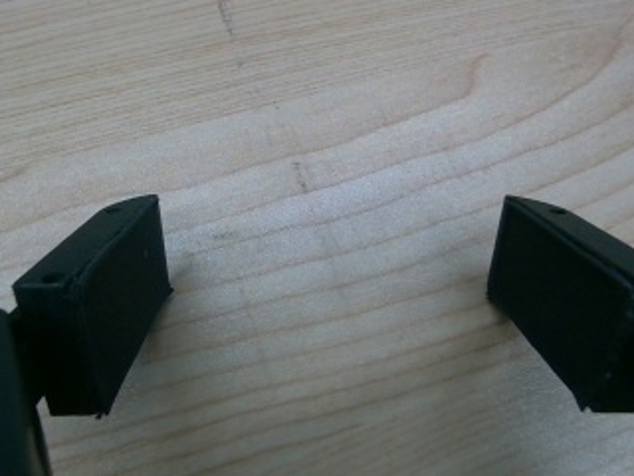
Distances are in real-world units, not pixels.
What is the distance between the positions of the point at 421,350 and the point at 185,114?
9.1cm

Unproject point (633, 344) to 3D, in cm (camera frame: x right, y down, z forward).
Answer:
(4.9, 1.6, 6.7)

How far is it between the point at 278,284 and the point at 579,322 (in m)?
0.062

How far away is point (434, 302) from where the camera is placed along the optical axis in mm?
105

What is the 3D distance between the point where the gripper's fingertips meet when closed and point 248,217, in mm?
19

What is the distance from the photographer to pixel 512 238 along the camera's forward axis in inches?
3.54

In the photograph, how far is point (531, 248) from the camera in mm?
84

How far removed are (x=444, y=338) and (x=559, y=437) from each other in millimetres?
31

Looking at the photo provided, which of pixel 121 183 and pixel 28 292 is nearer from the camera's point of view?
pixel 28 292

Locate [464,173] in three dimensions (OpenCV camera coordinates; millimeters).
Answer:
(41, -18, 120)

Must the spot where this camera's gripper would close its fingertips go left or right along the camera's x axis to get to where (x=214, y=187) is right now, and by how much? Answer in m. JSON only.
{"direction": "left", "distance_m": 0.029}

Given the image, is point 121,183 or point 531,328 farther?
point 121,183

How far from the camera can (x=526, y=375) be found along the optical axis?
3.91 inches

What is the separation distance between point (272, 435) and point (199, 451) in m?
0.016

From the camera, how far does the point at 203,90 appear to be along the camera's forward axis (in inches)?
5.01

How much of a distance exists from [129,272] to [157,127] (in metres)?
0.060

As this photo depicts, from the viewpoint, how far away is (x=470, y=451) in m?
0.093

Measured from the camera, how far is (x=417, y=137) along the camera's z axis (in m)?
0.124

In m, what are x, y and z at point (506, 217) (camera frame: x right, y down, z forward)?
(0.039, -0.004, 0.091)

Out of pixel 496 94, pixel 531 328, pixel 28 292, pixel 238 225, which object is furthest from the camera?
pixel 496 94

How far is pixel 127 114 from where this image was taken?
122 millimetres

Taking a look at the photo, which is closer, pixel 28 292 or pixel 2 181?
pixel 28 292

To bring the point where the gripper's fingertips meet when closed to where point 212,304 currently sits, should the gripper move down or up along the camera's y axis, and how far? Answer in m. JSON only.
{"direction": "down", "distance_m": 0.020}

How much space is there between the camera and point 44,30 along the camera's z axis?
0.438 ft

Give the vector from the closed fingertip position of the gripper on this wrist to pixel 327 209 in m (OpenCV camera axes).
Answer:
(0.002, -0.003, 0.006)

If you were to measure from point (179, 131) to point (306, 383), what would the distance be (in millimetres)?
77

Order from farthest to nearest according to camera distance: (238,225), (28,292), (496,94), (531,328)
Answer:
(496,94) → (238,225) → (531,328) → (28,292)
